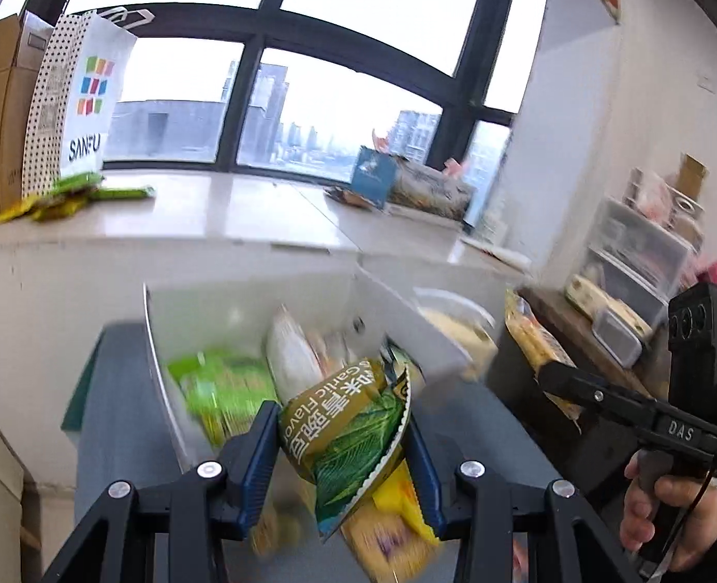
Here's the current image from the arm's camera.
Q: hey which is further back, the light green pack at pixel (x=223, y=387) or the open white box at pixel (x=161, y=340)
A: The open white box.
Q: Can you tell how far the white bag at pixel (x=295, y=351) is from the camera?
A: Approximately 12.4 in.
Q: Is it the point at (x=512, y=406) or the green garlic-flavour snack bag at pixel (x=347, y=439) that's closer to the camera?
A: The green garlic-flavour snack bag at pixel (x=347, y=439).
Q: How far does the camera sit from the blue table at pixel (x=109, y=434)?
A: Approximately 8.8 in.
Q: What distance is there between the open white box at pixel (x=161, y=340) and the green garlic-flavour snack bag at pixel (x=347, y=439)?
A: Approximately 11.8 in.
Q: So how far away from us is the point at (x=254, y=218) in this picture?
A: Approximately 19.4 in.
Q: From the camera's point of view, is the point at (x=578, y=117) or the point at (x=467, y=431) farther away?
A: The point at (x=578, y=117).
